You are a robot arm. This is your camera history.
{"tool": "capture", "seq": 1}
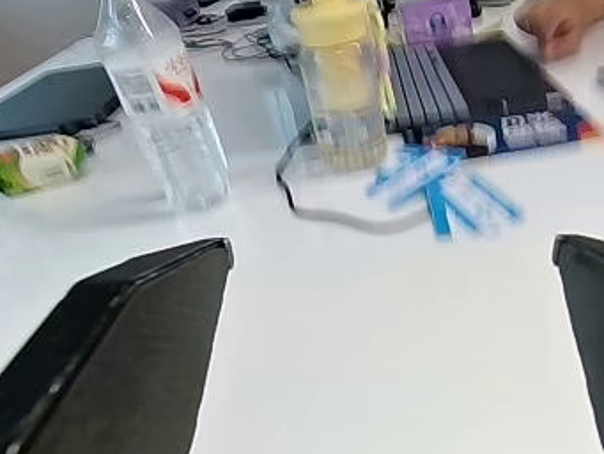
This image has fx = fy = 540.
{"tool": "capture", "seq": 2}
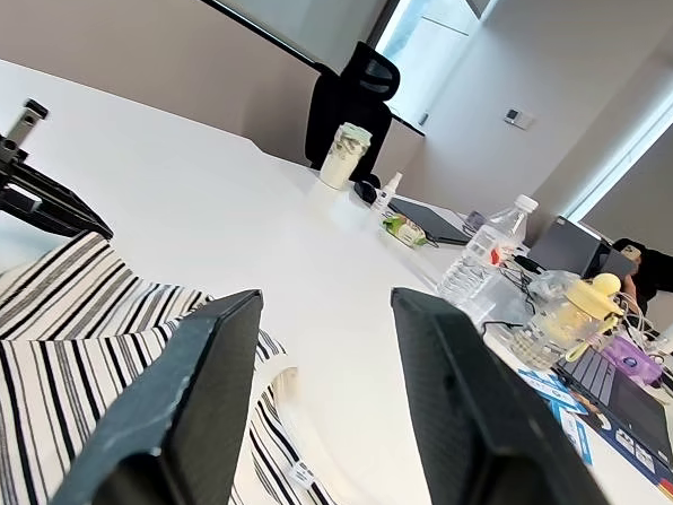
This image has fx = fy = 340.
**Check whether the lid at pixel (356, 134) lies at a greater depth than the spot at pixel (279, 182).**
yes

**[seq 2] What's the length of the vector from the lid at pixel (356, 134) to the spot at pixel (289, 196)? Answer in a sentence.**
The distance from the lid at pixel (356, 134) to the spot at pixel (289, 196) is 28.9 centimetres.

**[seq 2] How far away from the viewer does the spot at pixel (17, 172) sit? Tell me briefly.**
The spot at pixel (17, 172) sits 23.3 centimetres from the camera.

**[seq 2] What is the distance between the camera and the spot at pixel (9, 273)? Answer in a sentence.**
The spot at pixel (9, 273) appears at a camera distance of 22.3 centimetres.

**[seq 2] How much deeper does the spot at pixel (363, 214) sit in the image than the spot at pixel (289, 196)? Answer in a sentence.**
Subtracting the depth of the spot at pixel (289, 196) from that of the spot at pixel (363, 214) gives 14.7 centimetres.

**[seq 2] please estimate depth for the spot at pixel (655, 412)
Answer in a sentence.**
The spot at pixel (655, 412) has a depth from the camera of 66.5 centimetres.

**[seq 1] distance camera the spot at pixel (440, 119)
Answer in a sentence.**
By my estimate, the spot at pixel (440, 119) is 58.4 centimetres from the camera.

